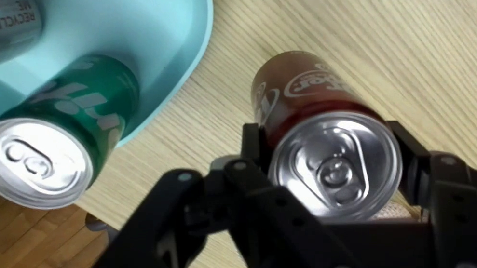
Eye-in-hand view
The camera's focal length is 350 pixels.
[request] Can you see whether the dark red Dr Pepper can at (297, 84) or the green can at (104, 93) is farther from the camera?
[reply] green can
